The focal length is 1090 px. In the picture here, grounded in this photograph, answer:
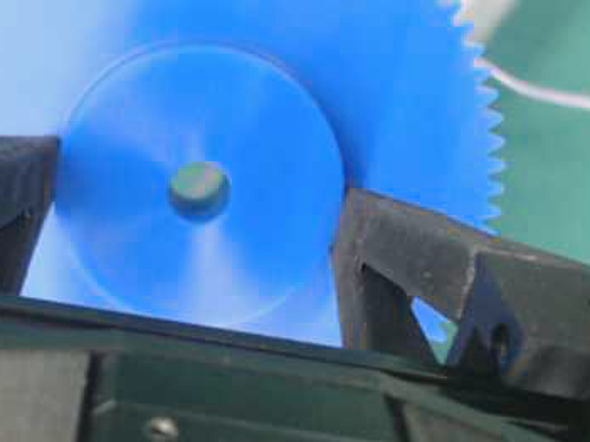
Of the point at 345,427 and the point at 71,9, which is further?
the point at 71,9

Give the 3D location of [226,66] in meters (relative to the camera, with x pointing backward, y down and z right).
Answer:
(-0.176, -0.025, -0.011)

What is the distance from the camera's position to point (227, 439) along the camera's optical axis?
0.087 meters

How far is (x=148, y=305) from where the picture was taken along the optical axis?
18.2 centimetres

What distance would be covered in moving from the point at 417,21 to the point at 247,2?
2.8cm

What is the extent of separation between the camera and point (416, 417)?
99 mm

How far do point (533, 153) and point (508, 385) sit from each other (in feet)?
0.616

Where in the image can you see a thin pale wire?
(542,91)

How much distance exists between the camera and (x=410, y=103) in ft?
0.600

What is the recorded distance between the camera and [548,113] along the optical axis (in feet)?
0.997

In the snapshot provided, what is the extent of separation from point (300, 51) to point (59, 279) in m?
0.055

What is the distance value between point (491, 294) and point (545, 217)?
0.597ft

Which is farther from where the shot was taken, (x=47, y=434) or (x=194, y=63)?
(x=194, y=63)

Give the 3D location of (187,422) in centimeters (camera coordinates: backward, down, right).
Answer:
(-8.8, 1.6, -0.9)

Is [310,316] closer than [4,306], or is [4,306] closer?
[4,306]

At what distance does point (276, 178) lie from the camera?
0.180m

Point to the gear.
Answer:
[205, 59]

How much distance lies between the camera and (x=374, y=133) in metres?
0.183

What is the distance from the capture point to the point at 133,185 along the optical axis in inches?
7.01
